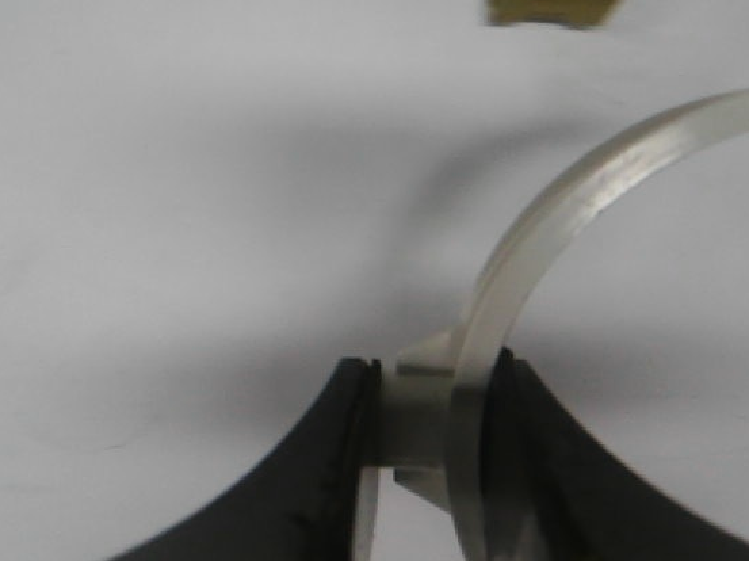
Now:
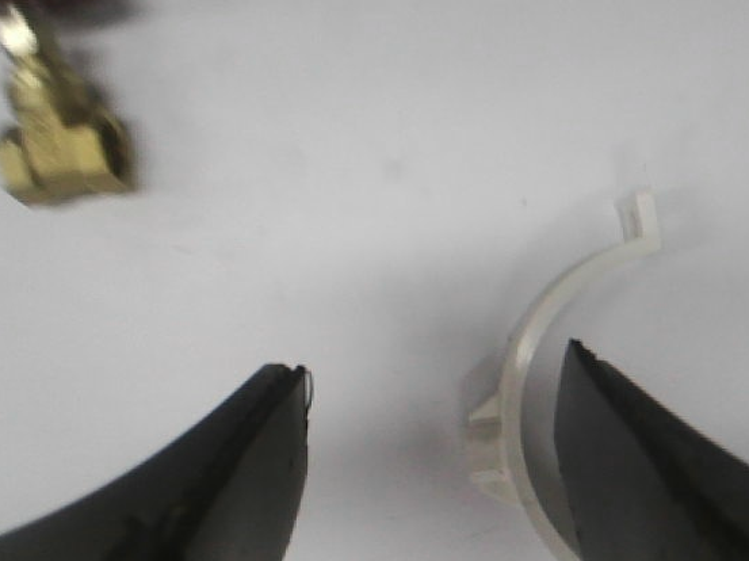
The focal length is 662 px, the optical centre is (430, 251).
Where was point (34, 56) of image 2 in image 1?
out of view
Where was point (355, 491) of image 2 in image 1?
[719, 390]
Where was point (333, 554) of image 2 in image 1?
[686, 447]
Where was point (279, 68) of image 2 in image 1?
out of view
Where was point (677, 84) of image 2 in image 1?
out of view
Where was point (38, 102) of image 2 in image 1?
out of view
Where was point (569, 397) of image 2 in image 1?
on the gripper
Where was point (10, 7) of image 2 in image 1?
out of view
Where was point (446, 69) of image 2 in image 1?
out of view
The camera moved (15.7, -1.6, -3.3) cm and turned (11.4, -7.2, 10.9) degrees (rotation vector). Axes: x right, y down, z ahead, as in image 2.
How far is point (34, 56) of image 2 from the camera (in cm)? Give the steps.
Match in image 1: out of view, so can't triangulate
Estimated depth ~ 21.0 cm
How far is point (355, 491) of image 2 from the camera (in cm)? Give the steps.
Match in image 1: (719, 390)
Lens distortion: small
With the camera's turn undone = (719, 390) rotated by (-11.4, 7.2, -10.9) degrees = (883, 475)
Disparity in x = 883 - 355 = 528 px
Pixels from centre = 883 - 430 = 453 px
Depth = (focal length * move right - pixels from centre * move ahead) / disparity = (662 * 15.7 - 453 * (-3.3)) / 528 = (10393.4 - (-1494.9)) / 528 = 11888.3 / 528 = 22.5 cm
